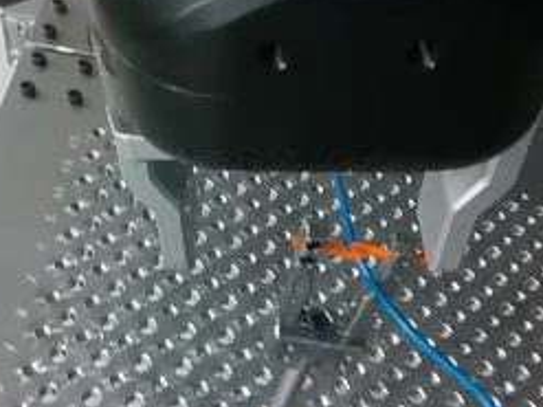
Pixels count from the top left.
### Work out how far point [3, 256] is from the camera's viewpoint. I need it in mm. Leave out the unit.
349

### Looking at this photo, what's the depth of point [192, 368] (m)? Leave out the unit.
0.329

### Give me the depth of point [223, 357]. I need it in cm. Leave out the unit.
33.5

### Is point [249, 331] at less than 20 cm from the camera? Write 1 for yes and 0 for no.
0

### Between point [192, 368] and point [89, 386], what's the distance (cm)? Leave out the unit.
5.0

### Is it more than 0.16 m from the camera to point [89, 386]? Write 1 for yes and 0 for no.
1

